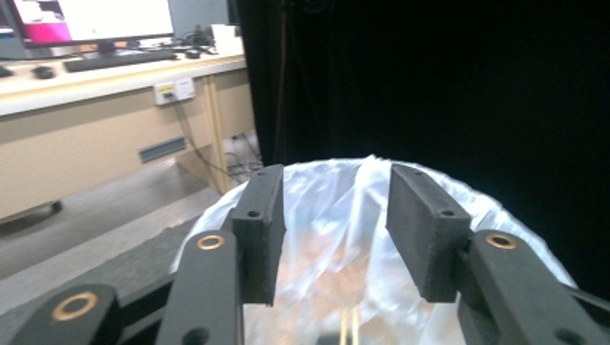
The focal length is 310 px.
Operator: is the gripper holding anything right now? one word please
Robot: nothing
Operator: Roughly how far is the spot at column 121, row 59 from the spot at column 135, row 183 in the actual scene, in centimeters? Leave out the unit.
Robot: 81
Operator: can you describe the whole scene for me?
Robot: two dark gripper fingers are open in front of a round shape covered in crinkly, see-through plastic. on the left there's a light-coloured desk with a computer on it and some cables hanging down, and the right side of the background is black.
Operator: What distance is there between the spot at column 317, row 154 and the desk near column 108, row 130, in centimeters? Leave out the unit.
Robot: 91
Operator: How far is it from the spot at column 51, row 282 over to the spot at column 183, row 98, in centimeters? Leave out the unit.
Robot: 92
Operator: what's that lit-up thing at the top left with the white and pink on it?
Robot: it's a computer monitor that's switched on.
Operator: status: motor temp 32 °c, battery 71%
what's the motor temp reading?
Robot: the motor temp is 32 °c.
